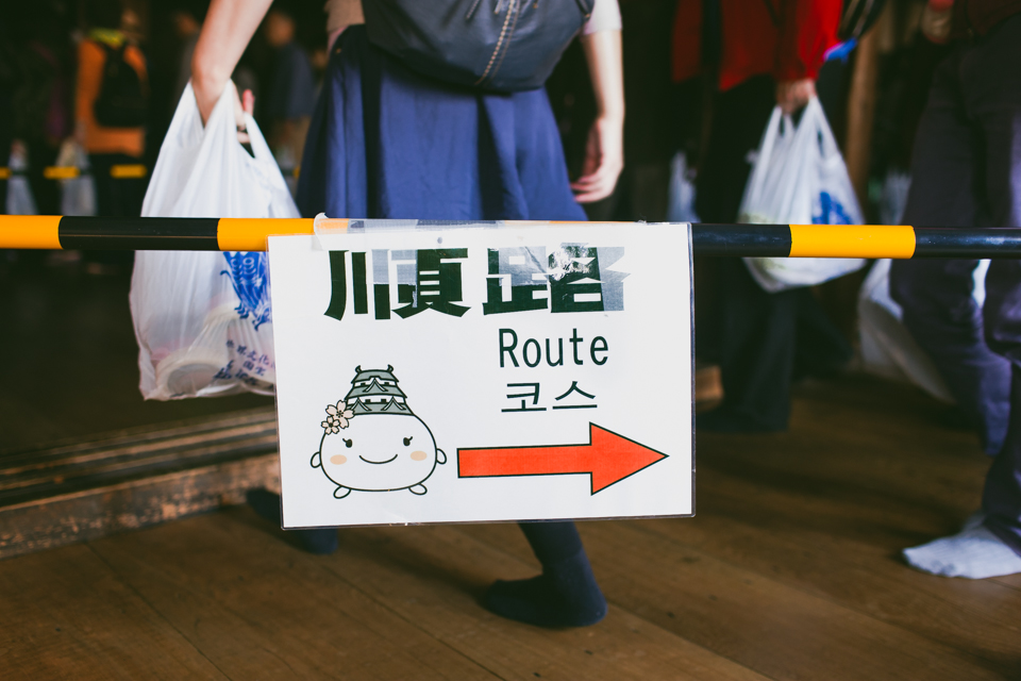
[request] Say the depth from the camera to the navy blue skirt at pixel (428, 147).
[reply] 1137 mm
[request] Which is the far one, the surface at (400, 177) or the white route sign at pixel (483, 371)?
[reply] the surface at (400, 177)
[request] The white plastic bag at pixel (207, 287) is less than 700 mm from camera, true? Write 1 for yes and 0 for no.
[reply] 0
